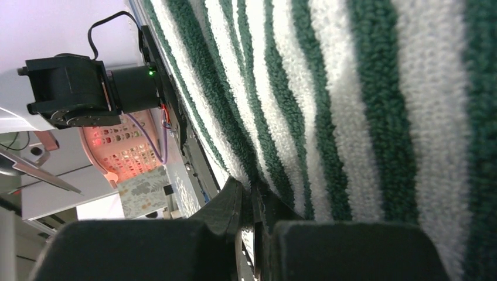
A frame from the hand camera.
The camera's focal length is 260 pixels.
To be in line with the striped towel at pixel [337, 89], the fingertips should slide 1 in right.
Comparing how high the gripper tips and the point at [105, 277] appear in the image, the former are higher.
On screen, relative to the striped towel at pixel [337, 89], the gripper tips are lower.
